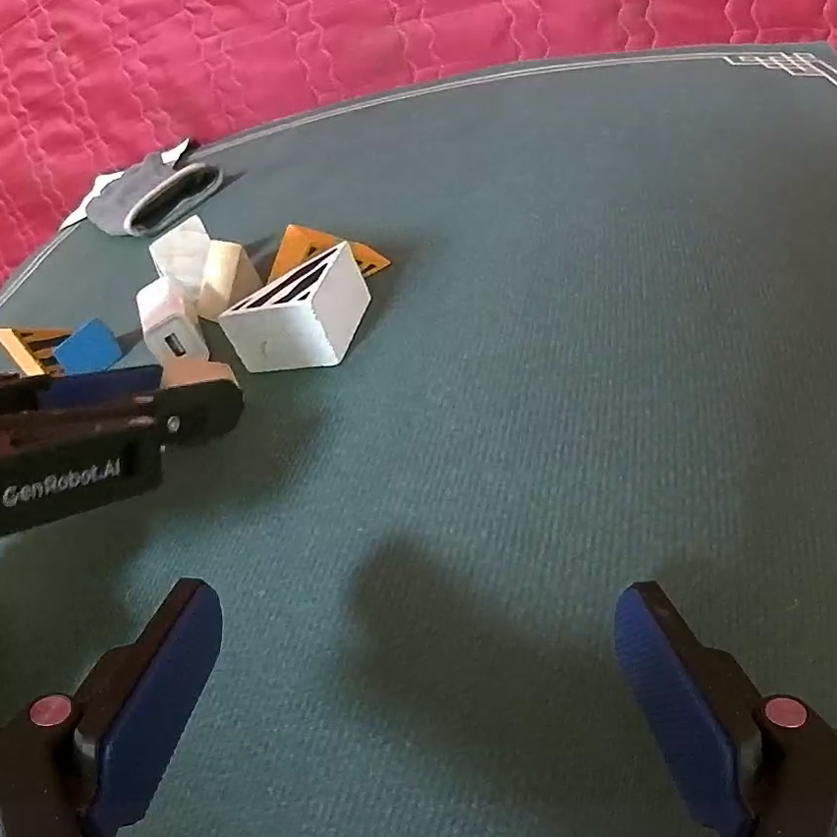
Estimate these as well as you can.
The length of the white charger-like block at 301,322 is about 2.3 in.
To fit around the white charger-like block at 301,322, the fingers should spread 1.5 in.
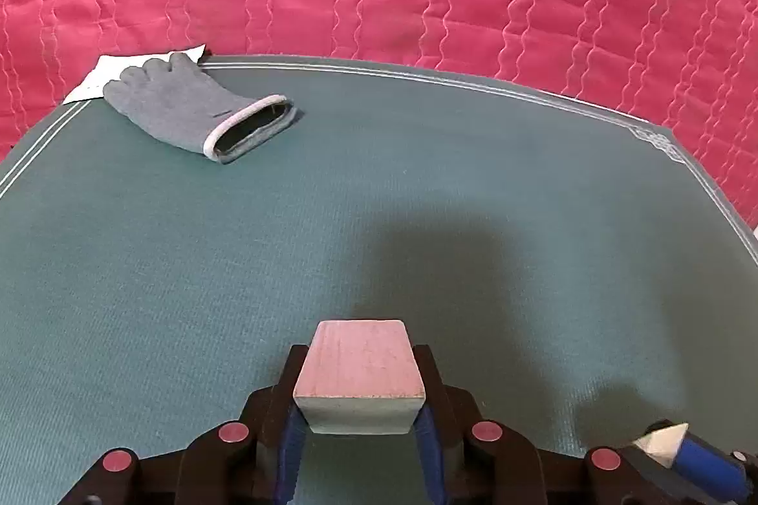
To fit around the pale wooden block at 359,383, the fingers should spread 1.3 in.
